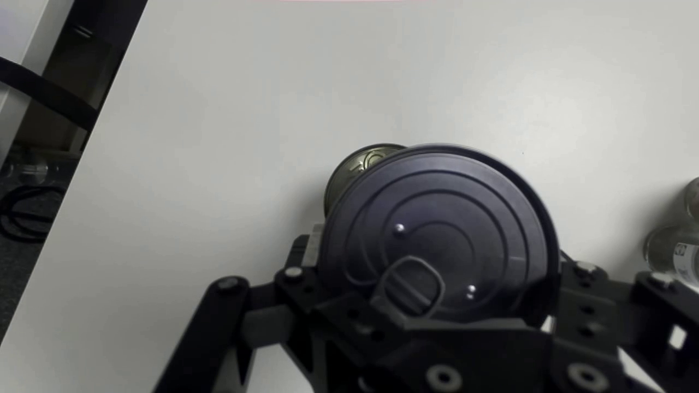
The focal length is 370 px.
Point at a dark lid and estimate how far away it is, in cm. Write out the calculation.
Pixel: (440, 216)
Edges: (326, 222), (556, 242)
Span in the image = sqrt((556 - 326)**2 + (242 - 222)**2) = 231 px
True span ~ 8.1 cm
Depth = focal length * true span / span in the image = 370 * 8.1 / 231 = 13.0 cm
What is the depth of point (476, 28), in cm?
32.1
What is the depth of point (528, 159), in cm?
31.7
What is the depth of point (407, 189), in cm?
13.5
